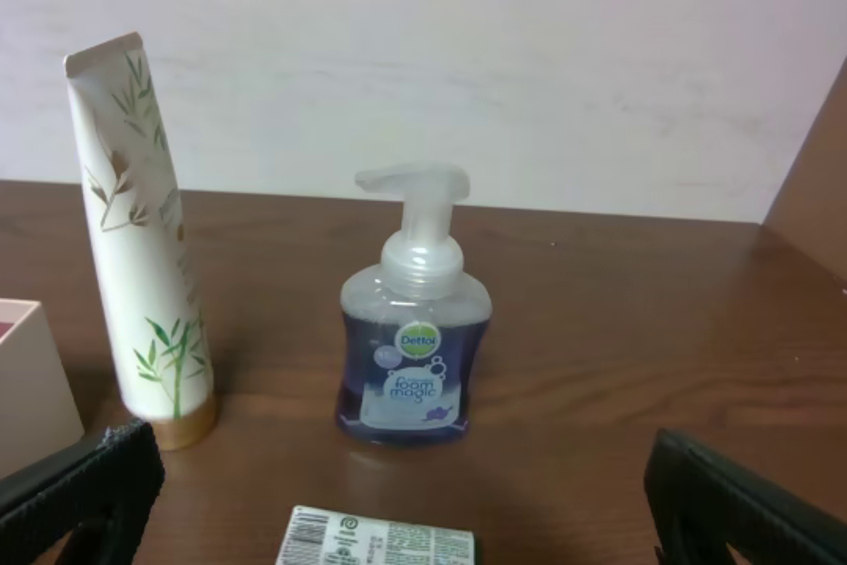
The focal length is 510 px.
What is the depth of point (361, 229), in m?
0.547
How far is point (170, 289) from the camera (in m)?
0.246
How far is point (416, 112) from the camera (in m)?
0.554
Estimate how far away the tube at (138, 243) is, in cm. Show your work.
Physical span ≈ 4.1 cm
Endpoints: (92, 252), (185, 235)
Apparent span = √((185 - 92)² + (252 - 235)²) = 95 px
Depth = focal length × physical span / apparent span = 510 × 4.1 / 95 = 22.0 cm
